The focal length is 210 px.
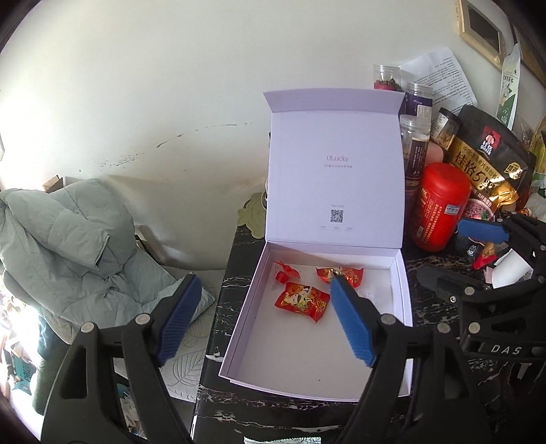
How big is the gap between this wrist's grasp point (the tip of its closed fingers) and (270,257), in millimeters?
226

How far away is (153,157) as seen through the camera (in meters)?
0.515

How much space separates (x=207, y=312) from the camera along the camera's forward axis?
610mm

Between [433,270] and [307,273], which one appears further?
[307,273]

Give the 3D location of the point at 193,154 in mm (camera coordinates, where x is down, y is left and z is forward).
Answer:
(-166, 189, 502)

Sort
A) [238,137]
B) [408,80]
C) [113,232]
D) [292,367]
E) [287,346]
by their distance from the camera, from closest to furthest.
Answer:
[292,367] < [287,346] < [408,80] < [238,137] < [113,232]

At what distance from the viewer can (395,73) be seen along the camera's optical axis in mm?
276

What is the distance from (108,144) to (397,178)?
2.464 feet

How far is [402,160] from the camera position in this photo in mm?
276

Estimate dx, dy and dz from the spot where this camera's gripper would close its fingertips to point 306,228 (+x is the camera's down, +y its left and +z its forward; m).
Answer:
(-0.020, -0.062, 0.193)

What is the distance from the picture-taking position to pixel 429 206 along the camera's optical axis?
0.281 metres

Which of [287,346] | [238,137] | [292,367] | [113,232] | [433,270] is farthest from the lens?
[113,232]

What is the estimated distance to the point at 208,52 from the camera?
333mm

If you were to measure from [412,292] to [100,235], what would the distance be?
75.7 centimetres

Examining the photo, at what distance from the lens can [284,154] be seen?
333 mm

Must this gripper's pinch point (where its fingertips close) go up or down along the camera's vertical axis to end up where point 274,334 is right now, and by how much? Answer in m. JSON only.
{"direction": "down", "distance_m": 0.134}

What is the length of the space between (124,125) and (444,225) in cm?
78.9

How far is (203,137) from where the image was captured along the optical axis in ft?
1.542

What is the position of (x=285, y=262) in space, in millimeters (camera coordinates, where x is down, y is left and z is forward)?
(77, -33, 366)

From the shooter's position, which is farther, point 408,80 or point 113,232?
point 113,232

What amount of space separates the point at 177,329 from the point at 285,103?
13.53 inches

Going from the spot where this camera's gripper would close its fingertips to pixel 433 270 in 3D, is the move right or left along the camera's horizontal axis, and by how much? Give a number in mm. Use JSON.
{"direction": "right", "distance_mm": 115}

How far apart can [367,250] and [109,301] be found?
0.653 metres

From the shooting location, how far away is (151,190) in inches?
23.19

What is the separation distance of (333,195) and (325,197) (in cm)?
1.3

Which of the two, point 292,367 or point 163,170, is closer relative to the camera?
point 292,367

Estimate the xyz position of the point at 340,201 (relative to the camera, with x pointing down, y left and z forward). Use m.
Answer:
(-0.026, -0.114, 0.307)
